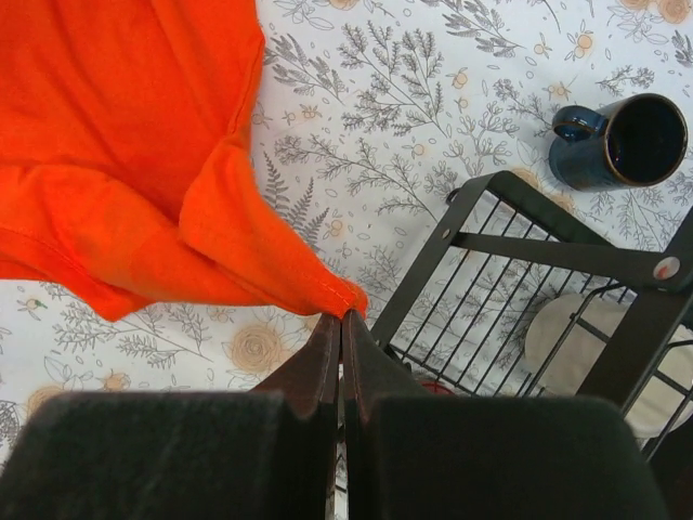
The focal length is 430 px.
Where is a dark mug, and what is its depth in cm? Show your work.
Pixel: (629, 143)
Endpoints: (614, 103), (622, 187)
Apparent span = √((622 - 614)² + (187 - 103)²) = 84 px
True span ≈ 5.9 cm
Distance from the camera = focal length · true span / apparent span = 430 · 5.9 / 84 = 30.2 cm
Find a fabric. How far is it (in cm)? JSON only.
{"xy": [133, 206], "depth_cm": 28.3}
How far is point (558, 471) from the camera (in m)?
0.030
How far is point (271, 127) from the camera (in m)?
0.343
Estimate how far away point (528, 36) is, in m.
0.358
